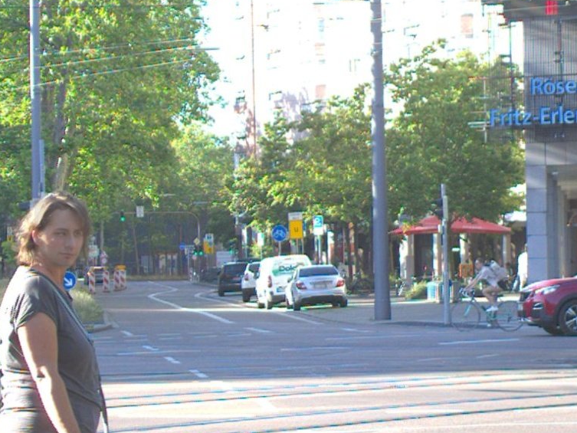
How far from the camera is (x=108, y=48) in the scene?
6982cm

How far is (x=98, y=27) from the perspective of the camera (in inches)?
2718

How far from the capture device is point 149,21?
79.9m

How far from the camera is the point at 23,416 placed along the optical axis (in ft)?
29.0

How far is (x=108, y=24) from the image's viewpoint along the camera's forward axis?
2727 inches
